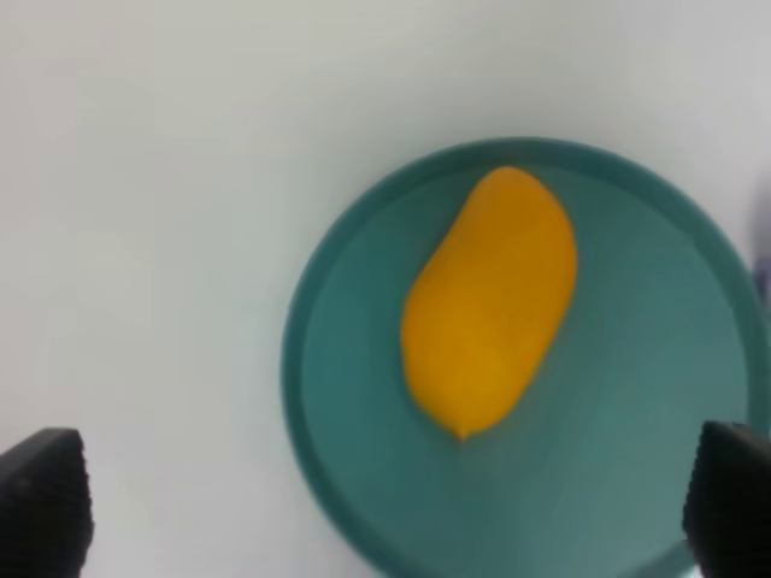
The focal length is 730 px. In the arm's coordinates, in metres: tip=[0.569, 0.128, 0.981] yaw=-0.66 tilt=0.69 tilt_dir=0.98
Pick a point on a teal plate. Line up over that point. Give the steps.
Teal plate: pixel (651, 290)
Where the gripper would land: (407, 497)
Offset right in the picture ≈ 0.117 m
Offset up in the picture ≈ 0.095 m
Picture right, in the arm's axes = (cos(yaw), sin(yaw)) = (cos(-0.66), sin(-0.66)) = (0.790, -0.613)
Picture up, in the arm's axes = (-sin(yaw), cos(yaw)) = (0.613, 0.790)
Move = offset right * picture right + offset up * picture up = 0.117 * (0.790, -0.613) + 0.095 * (0.613, 0.790) = (0.151, 0.003) m
Goal = tip + move = (0.569, 0.128) + (0.151, 0.003) = (0.720, 0.131) m
Length of the move = sqrt(0.151^2 + 0.003^2) = 0.151 m
Lined up to begin with (within 0.02 m)? 0.151 >= 0.02, so no
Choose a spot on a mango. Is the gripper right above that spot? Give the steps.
Mango: pixel (488, 302)
Where the gripper would land: (407, 497)
Offset right in the picture ≈ 0.034 m
Offset up in the picture ≈ 0.073 m
Picture right, in the arm's axes = (cos(yaw), sin(yaw)) = (cos(-0.66), sin(-0.66)) = (0.790, -0.613)
Picture up, in the arm's axes = (-sin(yaw), cos(yaw)) = (0.613, 0.790)
Move = offset right * picture right + offset up * picture up = 0.034 * (0.790, -0.613) + 0.073 * (0.613, 0.790) = (0.072, 0.037) m
Goal = tip + move = (0.569, 0.128) + (0.072, 0.037) = (0.641, 0.165) m
Length of the move = sqrt(0.072^2 + 0.037^2) = 0.081 m
Lined up (within 0.02 m)? 0.081 >= 0.02, so no
